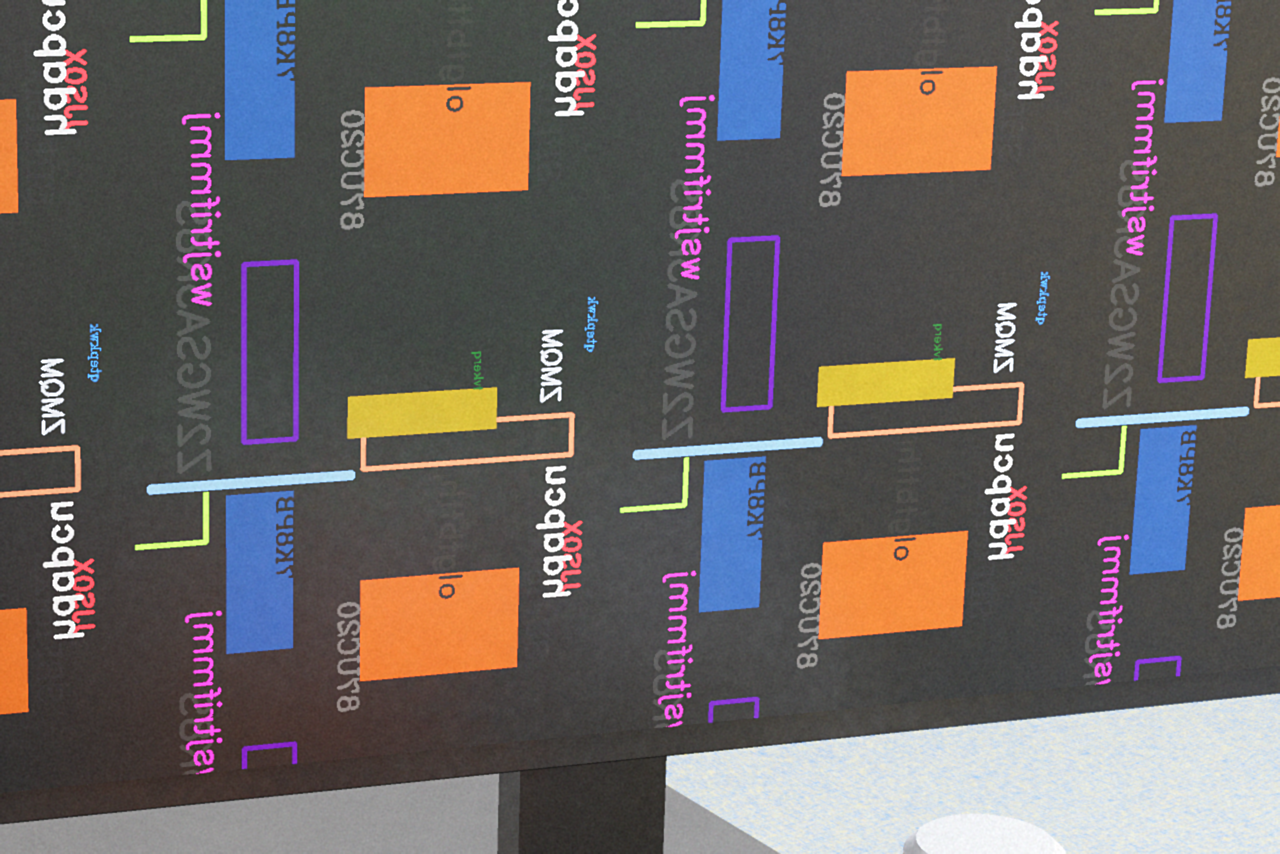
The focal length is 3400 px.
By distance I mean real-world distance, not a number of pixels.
Straight-line distance, the spot at pixel x=908, y=122 to the spot at pixel x=412, y=107? Tell me briefly.
Answer:
Close to 17.7 centimetres.
Find the depth of the spot at pixel x=867, y=72. Tell me briefly.
Answer:
I'd say 115.9 centimetres.
So how far away from us is the spot at pixel x=786, y=615 in this picture? Tell me briefly.
Answer:
It's 120.7 centimetres away.
Tell me the distance from the viewpoint to the spot at pixel x=908, y=122. Tell me briefly.
Answer:
It's roughly 116.9 centimetres from the lens.
I'm trying to figure out if the spot at pixel x=907, y=8 or the spot at pixel x=782, y=808 is closer to the camera. Which? Tell me briefly.
Answer:
The spot at pixel x=907, y=8 is closer.
Distance of the spot at pixel x=193, y=27 relative to the spot at pixel x=782, y=808? Tell me briefly.
Answer:
Around 265.7 centimetres.
Please tell me the depth of the spot at pixel x=412, y=107 as seen from the camera. Tell me briefly.
Answer:
I'd estimate 110.8 centimetres.
Depth to the spot at pixel x=193, y=27, please. Tell me briefly.
Answer:
The camera is 107.7 centimetres from the spot at pixel x=193, y=27.
